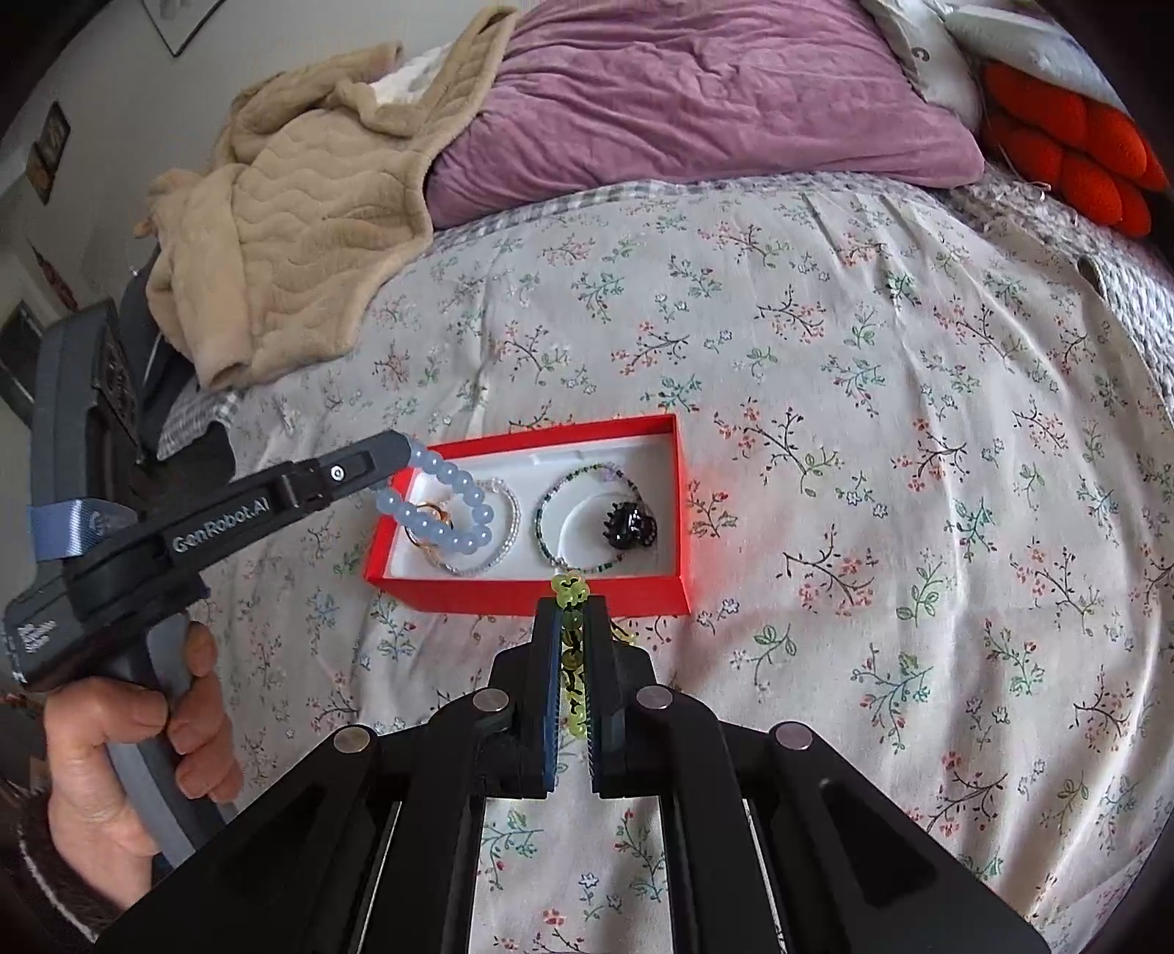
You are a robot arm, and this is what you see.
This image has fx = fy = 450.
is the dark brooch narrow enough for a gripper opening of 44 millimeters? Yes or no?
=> yes
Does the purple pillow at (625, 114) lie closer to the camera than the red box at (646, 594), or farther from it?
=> farther
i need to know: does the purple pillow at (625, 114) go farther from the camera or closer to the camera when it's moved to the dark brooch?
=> closer
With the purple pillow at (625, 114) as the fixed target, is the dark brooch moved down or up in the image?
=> up
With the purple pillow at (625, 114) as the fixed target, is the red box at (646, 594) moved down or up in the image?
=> up
